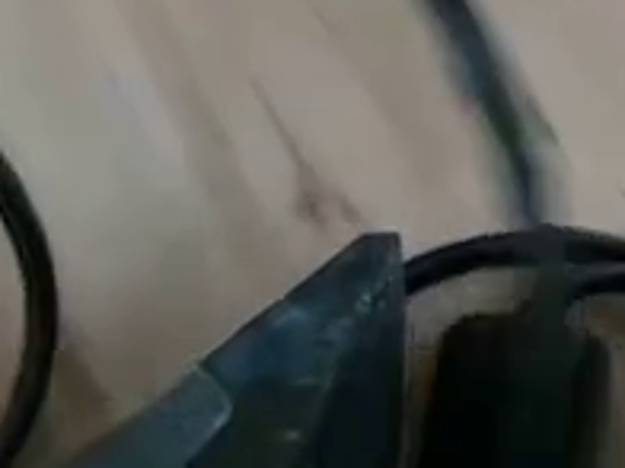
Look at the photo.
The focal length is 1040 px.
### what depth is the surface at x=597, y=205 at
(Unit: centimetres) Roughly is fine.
I'd estimate 12 centimetres.

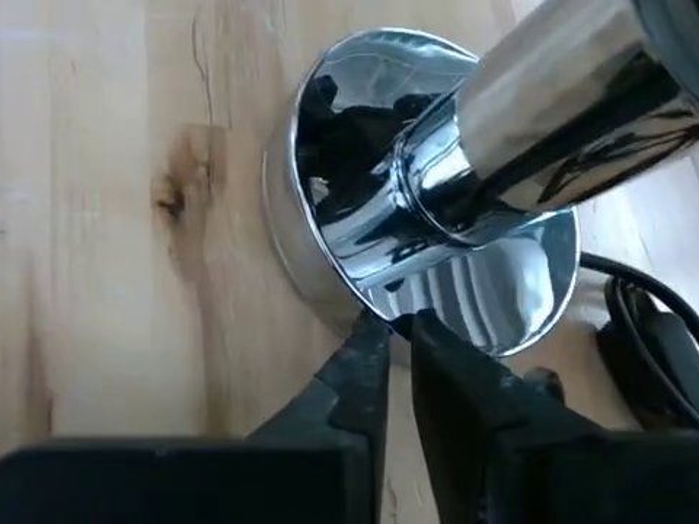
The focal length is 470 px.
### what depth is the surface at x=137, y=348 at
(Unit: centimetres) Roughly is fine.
I'd estimate 10 centimetres.

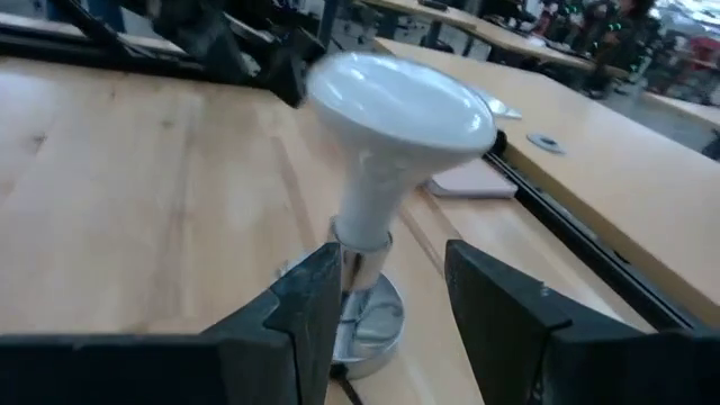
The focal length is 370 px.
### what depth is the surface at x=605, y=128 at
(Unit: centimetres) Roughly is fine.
I'd estimate 89 centimetres.

